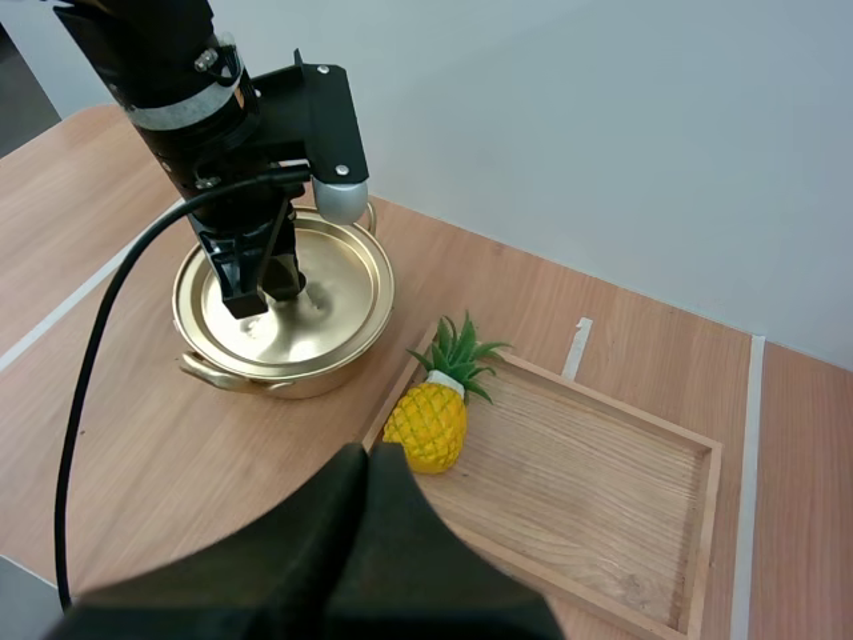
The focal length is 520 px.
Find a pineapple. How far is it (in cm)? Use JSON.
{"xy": [428, 423], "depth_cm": 35.9}
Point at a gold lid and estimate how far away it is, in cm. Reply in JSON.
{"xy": [317, 332], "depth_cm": 39.1}
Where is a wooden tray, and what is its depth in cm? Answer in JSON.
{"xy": [581, 492], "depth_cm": 39.6}
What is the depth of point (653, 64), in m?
0.36
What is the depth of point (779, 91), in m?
0.34
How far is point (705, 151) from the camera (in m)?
0.39
